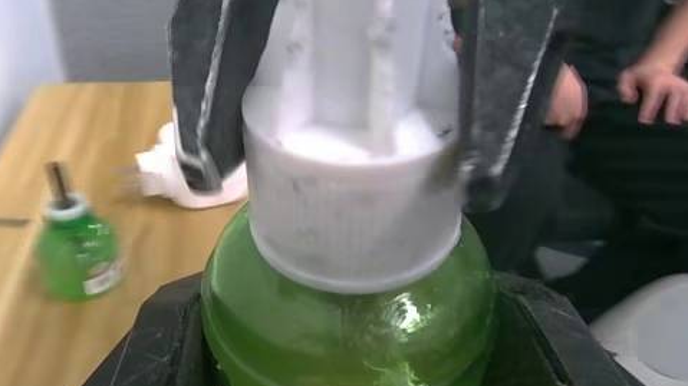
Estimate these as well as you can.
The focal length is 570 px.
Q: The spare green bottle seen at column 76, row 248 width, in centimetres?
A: 3.8 cm
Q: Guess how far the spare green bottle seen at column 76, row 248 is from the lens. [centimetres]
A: 31.1 cm
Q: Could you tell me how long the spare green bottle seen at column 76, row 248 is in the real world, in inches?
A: 3.2 in
